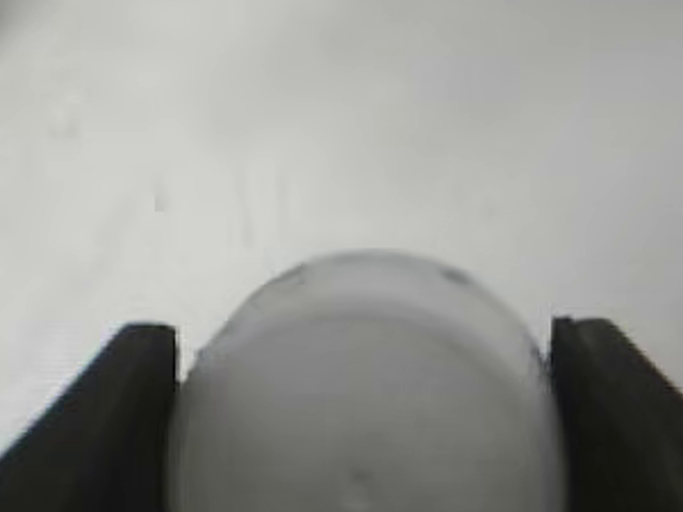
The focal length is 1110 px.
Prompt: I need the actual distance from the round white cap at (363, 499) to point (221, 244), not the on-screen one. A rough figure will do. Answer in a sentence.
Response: A string stretched from the round white cap at (363, 499) to point (221, 244) would measure 16 centimetres.

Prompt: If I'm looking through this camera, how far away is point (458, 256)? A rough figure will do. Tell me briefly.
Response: Looking through the camera, point (458, 256) is about 26 centimetres away.

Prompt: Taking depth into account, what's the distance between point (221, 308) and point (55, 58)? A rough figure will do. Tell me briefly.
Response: Straight-line distance, point (221, 308) to point (55, 58): 7 centimetres.

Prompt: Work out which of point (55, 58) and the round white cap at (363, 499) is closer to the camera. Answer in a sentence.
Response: Out of point (55, 58) and the round white cap at (363, 499), closest to the camera is the round white cap at (363, 499).

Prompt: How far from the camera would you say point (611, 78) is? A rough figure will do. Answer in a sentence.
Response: The estimated depth of point (611, 78) from the camera is 25 centimetres.

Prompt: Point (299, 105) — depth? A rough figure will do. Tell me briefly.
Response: Measured from the camera, point (299, 105) is 25 centimetres away.

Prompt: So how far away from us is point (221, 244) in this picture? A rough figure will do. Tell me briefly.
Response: Measured from the camera, point (221, 244) is 26 centimetres away.

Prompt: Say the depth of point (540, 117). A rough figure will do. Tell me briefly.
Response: Point (540, 117) lies at roughly 25 centimetres from the camera.

